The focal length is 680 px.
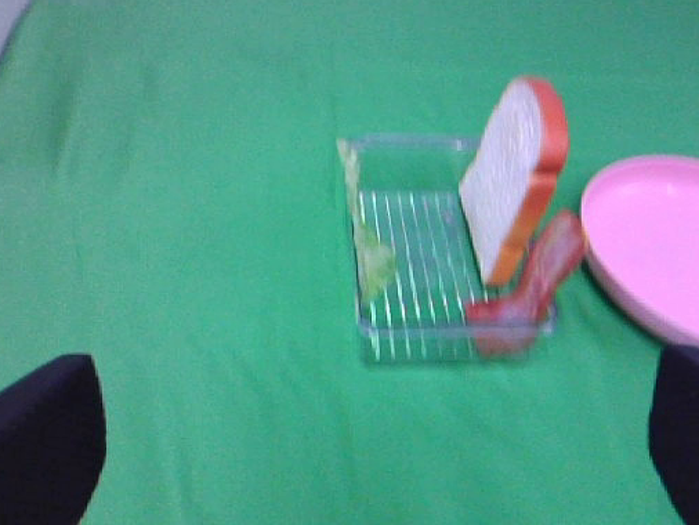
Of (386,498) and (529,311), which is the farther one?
(529,311)

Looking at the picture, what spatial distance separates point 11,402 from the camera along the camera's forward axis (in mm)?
101

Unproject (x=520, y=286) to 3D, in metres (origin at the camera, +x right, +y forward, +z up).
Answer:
(0.125, 0.498, -0.018)

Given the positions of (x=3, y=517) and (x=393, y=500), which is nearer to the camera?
(x=3, y=517)

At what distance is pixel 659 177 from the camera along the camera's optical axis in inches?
23.79

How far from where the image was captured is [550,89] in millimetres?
472

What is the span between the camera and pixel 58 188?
22.58 inches

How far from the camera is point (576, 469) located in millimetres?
434

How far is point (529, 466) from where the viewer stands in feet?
1.42

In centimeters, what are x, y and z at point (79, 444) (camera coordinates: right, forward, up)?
(-4.3, 11.4, -2.9)

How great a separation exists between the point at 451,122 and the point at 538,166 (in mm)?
239

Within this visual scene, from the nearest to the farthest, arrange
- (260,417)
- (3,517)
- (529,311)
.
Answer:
(3,517)
(260,417)
(529,311)

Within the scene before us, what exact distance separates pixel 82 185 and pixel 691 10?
0.80 meters

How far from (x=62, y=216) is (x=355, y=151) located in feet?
0.79

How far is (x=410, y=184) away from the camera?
0.60 m

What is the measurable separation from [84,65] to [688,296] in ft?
1.98

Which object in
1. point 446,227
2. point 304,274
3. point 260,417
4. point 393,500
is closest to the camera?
point 393,500

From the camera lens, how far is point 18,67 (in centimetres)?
68.7

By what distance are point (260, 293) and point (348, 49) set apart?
1.195ft

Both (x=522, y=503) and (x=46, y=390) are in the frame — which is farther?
(x=522, y=503)

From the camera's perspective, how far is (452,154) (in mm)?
593

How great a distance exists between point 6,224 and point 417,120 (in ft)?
1.23

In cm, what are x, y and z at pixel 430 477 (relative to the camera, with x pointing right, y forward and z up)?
(4.9, 42.5, -13.0)
